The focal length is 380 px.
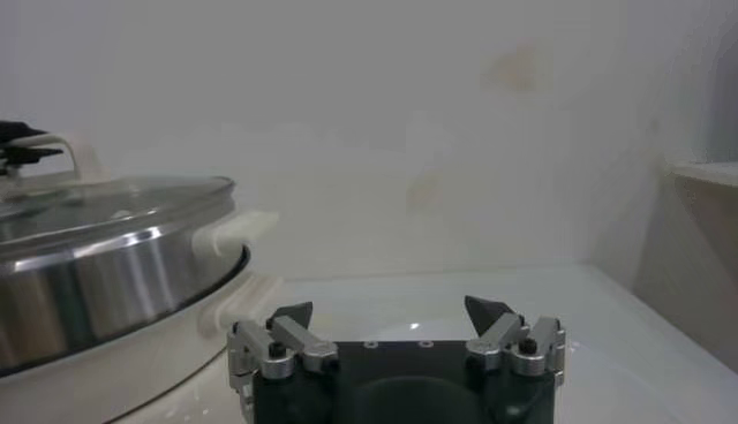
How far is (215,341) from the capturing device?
12.02 inches

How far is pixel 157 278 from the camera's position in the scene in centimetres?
26.5

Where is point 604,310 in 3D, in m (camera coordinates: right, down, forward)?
(0.307, 0.120, 0.496)

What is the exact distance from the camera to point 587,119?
22.96 inches

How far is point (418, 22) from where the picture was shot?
1.848 ft

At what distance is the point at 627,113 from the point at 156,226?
0.649m

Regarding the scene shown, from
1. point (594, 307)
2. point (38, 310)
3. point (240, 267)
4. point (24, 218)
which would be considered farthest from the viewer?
point (594, 307)

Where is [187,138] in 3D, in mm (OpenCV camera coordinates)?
(-316, -138, 647)

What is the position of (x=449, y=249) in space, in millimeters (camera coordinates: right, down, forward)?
(134, 52, 658)

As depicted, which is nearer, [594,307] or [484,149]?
[594,307]

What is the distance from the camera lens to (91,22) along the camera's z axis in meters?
0.605

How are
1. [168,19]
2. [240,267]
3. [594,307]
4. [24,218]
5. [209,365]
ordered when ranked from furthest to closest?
[168,19] > [594,307] > [240,267] > [209,365] > [24,218]

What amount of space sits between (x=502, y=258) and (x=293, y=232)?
367mm

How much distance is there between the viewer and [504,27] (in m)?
0.556

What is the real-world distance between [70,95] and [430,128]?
0.617 m

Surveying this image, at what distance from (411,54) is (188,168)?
0.423 metres

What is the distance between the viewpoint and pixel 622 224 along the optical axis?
0.625m

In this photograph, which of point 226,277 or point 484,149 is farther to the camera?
point 484,149

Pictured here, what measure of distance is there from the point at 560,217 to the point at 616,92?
205 millimetres

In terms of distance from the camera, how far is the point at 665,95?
0.566 m

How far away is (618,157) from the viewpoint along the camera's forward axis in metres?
0.596

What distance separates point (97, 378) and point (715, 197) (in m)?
0.824

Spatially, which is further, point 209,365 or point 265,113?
point 265,113
